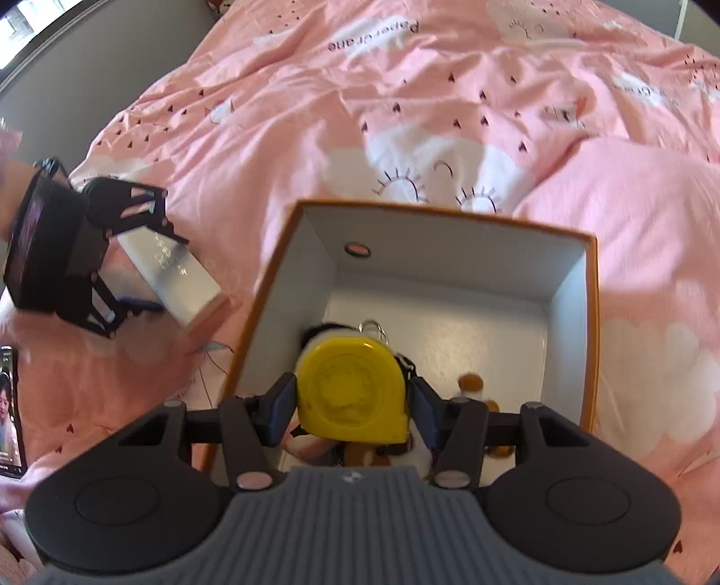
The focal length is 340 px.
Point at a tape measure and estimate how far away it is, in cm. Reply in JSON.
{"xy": [353, 389], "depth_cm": 14.2}
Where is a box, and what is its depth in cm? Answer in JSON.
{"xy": [450, 288], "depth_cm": 31.1}
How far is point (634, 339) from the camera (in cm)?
20.0
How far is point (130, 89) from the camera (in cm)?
111.2
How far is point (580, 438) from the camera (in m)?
0.063
